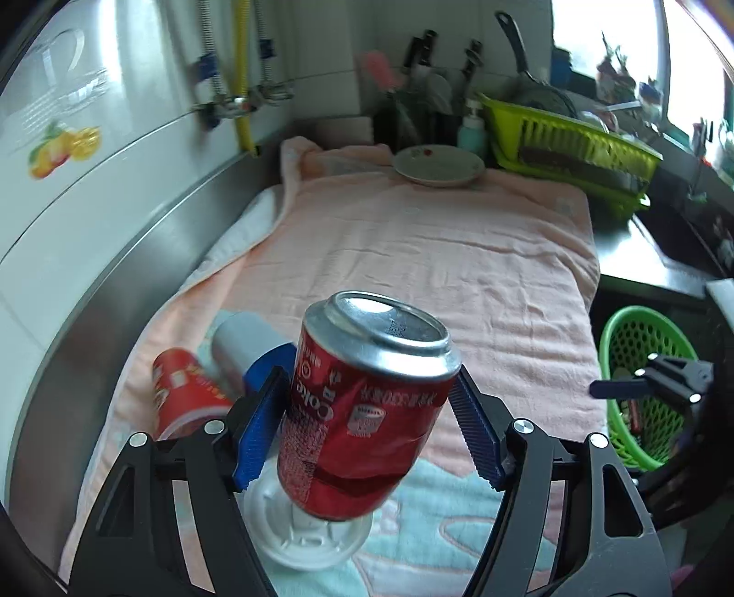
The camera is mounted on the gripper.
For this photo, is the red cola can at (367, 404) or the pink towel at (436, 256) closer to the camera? red cola can
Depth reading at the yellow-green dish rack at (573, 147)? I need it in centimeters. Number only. 36.5
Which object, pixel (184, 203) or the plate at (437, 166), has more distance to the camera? plate at (437, 166)
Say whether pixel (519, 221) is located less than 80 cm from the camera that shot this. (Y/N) Y
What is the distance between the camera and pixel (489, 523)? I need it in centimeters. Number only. 14.5
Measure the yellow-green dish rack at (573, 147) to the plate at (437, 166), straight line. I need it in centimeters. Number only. 28.1
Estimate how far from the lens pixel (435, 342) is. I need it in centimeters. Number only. 9.5
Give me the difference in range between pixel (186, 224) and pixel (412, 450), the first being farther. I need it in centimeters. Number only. 21.2
